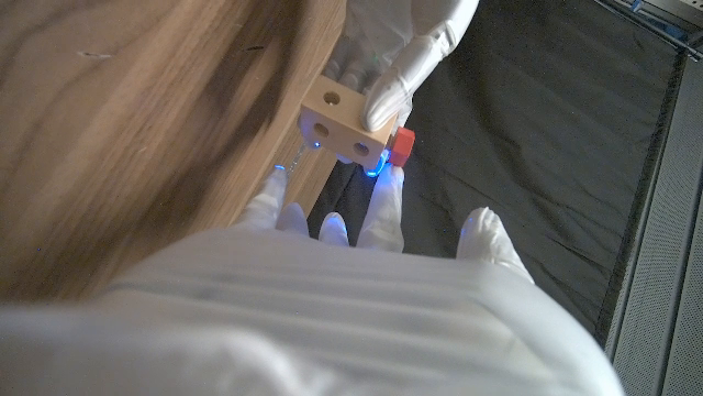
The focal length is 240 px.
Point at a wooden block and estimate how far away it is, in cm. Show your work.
Pixel: (333, 103)
Edges: (302, 101), (387, 142)
Size in pixels = √((387 − 302)² + (142 − 101)²) = 94 px
Physical size ≈ 5.6 cm
Distance = focal length × physical size ÷ size in pixels = 240 × 5.6 ÷ 94 = 14.3 cm
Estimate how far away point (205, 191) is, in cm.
22.8
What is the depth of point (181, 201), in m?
0.205
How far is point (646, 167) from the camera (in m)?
0.709
